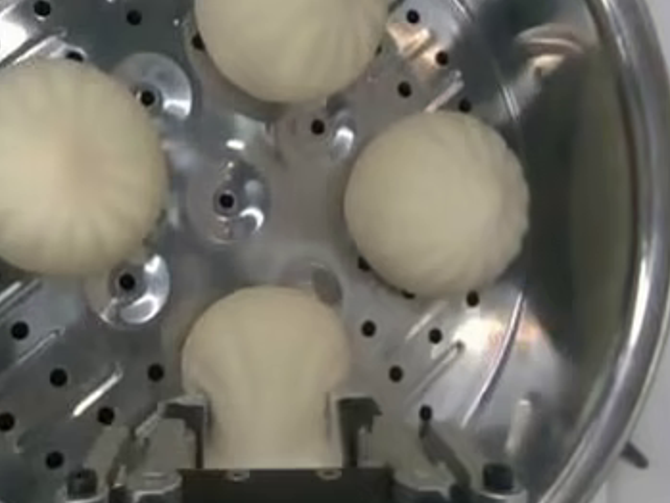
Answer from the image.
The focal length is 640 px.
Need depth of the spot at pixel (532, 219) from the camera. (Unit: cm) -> Estimated at 27.3cm.
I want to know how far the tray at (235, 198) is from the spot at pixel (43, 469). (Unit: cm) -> Roughly 12.5cm in a straight line.
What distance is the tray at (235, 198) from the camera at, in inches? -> Roughly 9.7in from the viewpoint.
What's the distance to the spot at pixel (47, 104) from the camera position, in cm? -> I'd say 18.9cm.
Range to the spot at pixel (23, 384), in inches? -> That's 8.6in.
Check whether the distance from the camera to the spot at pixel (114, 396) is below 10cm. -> Nope.
